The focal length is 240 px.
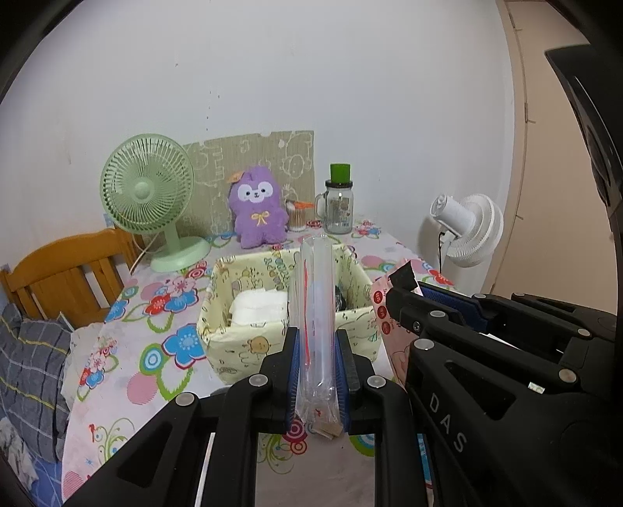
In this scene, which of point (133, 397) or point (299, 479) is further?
point (133, 397)

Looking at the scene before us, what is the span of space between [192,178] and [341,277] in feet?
1.16

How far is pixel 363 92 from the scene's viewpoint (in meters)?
0.57

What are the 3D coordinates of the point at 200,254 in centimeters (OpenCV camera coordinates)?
(-28.1, -4.5, 54.7)

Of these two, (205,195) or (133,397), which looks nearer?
(133,397)

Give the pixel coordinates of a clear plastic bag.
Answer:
[316,304]

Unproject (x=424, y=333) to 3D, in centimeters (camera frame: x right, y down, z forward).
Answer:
(4.3, 2.4, 8.6)

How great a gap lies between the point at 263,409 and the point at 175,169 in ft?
1.53

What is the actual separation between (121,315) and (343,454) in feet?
1.50

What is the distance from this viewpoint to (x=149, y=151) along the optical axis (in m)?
0.33

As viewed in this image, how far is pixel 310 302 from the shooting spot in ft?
0.38

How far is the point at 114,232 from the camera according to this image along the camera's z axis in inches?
20.17

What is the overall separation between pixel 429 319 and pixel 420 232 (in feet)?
3.00

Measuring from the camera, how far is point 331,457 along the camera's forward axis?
18.4cm

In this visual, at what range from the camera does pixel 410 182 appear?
77.4 cm

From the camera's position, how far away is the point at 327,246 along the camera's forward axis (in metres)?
0.14

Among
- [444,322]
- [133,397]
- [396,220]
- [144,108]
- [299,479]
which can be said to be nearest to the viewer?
[444,322]

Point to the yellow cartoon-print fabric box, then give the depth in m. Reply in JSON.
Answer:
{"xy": [249, 343], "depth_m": 0.214}

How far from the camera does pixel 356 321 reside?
232mm
